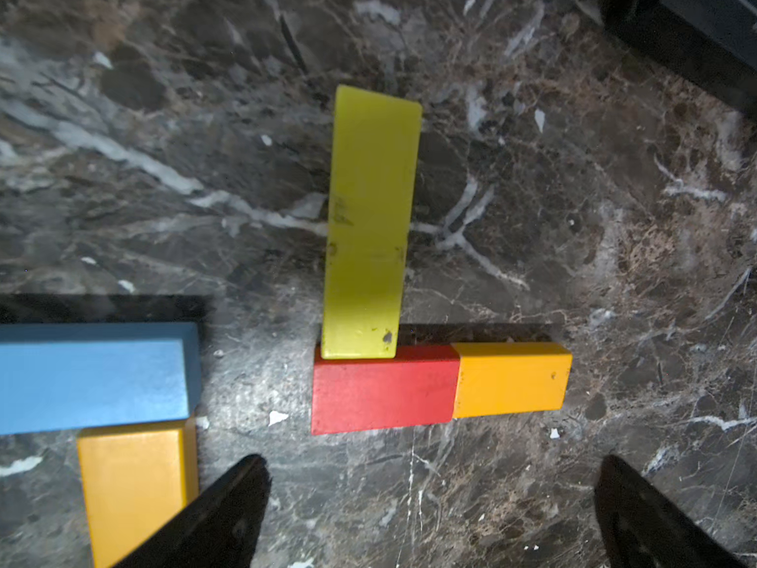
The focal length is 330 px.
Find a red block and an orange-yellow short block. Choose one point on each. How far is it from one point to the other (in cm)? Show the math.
Red block: pixel (385, 388), depth ≈ 13.8 cm
Orange-yellow short block: pixel (509, 379), depth ≈ 15.7 cm
Gap across the image ≈ 5.6 cm
Depth gap = 15.7 - 13.8 = 1.9 cm
Distance = √(gap across the image² + depth gap²) = √(5.6² + 1.9²) = 5.9 cm
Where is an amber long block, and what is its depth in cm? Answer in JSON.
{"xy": [136, 488], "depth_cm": 11.7}
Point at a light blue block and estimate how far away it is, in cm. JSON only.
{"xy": [72, 379], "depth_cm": 10.4}
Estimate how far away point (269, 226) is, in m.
0.12
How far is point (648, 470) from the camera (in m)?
0.23
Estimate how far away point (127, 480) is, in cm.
11.6
